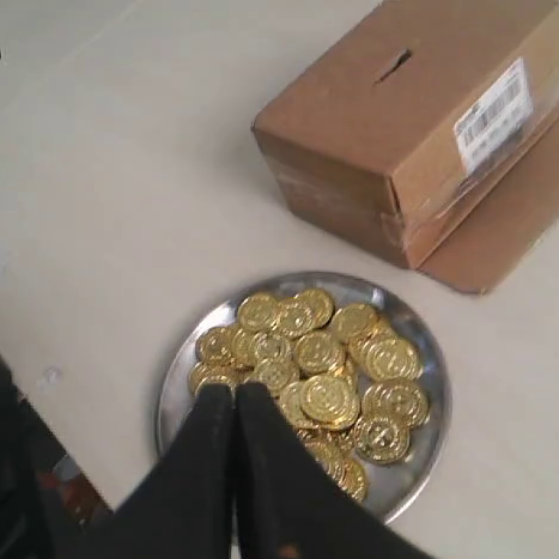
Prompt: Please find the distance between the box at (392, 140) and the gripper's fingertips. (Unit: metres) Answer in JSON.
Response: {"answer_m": 0.294}

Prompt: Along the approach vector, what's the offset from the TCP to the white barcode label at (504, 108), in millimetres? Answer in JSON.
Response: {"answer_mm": 317}

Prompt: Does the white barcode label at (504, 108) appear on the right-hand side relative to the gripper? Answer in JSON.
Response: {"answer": true}

